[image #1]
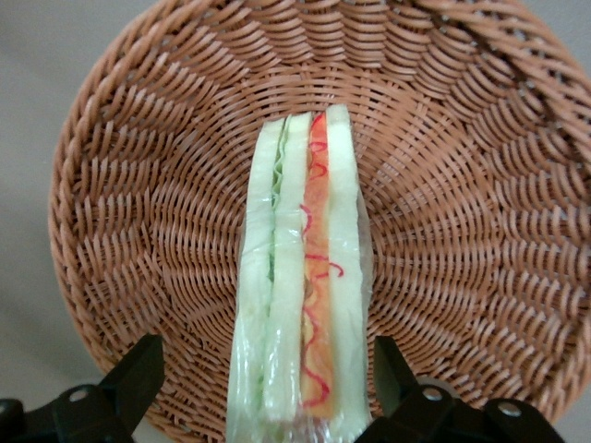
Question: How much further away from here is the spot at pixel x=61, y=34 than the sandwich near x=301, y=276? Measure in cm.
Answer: 8.7 cm

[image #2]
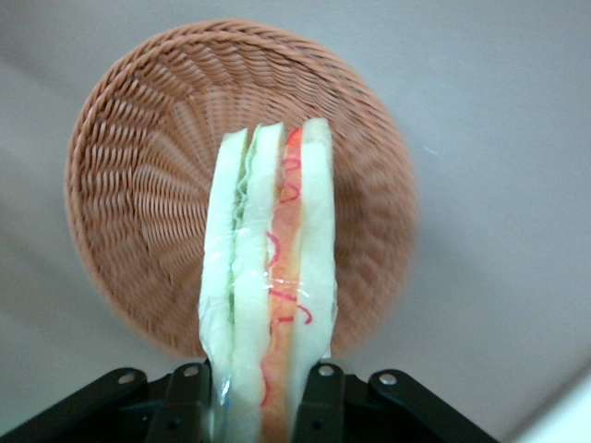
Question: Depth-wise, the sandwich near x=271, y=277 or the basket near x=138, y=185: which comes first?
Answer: the sandwich

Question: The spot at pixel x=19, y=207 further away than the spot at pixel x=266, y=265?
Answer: yes

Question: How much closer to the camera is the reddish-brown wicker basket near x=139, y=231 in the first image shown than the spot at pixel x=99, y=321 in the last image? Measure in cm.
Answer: 16.9 cm

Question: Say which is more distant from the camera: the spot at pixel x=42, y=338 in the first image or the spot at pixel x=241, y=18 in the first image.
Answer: the spot at pixel x=42, y=338 in the first image

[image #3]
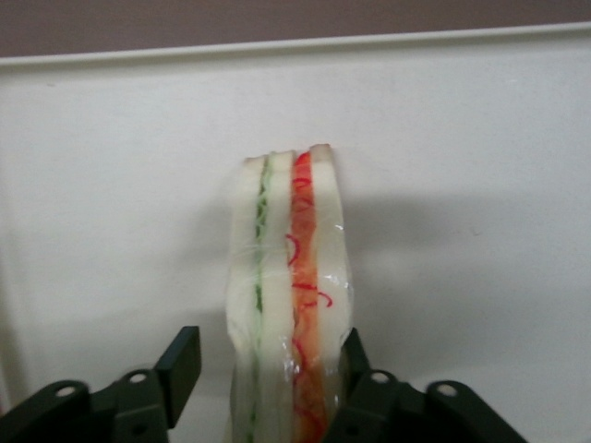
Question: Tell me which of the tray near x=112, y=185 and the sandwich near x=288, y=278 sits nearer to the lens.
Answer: the sandwich

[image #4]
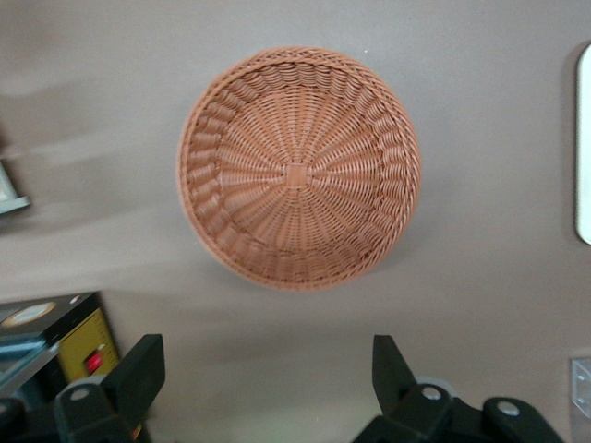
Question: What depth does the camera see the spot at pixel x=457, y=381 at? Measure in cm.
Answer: 55.9 cm

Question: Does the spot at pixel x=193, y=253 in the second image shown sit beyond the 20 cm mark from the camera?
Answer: yes

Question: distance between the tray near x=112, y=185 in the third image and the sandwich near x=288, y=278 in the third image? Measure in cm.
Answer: 12.0 cm

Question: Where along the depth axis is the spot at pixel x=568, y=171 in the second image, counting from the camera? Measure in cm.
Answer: 29.2 cm

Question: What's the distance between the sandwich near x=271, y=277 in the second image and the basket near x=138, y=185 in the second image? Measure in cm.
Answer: 27.4 cm

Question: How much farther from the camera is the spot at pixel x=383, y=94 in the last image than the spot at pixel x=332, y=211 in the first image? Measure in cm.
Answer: 25.4 cm

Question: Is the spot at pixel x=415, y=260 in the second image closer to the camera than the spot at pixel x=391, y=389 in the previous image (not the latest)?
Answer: no

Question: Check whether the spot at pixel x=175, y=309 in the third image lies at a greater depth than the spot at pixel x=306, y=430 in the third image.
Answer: yes

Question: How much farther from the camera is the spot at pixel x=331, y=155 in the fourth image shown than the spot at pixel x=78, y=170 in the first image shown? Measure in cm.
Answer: 27.2 cm

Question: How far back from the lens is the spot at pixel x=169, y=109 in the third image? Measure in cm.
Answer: 18.8 cm

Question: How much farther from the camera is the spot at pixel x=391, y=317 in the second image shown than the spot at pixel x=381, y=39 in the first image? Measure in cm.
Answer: 18.0 cm

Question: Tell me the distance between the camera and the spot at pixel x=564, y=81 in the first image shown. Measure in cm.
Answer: 14.2 cm

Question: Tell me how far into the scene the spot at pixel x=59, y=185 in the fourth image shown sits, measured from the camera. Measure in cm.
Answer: 50.8 cm

